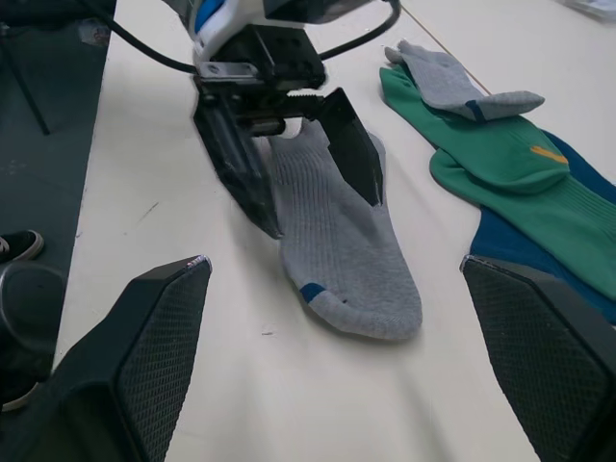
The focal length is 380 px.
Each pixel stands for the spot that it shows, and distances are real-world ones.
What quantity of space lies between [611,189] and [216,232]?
33.3cm

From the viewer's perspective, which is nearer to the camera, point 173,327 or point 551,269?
point 173,327

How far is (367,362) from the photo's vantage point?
0.196 metres

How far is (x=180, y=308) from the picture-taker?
8.1 centimetres

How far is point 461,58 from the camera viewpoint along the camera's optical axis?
46.4 cm

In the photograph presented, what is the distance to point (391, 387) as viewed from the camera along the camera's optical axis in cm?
19.0

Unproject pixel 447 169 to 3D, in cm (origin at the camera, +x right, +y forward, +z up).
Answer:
(11.6, 31.1, 5.0)

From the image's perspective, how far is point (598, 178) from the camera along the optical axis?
1.070 feet

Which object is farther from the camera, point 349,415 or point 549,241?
point 549,241

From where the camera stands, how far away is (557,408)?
0.214 feet

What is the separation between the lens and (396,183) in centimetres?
29.7

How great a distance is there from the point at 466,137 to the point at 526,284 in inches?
11.25

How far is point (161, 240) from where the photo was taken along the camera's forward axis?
0.755 ft

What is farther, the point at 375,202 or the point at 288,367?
the point at 375,202

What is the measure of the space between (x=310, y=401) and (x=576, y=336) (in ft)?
0.461

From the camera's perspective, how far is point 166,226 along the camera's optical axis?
23.7 cm

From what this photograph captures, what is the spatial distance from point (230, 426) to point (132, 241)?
0.124 metres

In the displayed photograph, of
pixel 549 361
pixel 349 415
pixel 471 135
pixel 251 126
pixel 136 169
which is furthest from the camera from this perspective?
pixel 471 135

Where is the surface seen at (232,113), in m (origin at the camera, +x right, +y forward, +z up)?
(-0.037, 0.186, 0.058)

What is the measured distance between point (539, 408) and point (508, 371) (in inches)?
0.45

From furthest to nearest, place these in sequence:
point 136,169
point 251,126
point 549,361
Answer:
point 136,169 → point 251,126 → point 549,361

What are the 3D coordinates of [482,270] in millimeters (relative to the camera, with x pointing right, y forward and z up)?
(45, 95, -10)

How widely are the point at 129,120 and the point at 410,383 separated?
0.281 metres
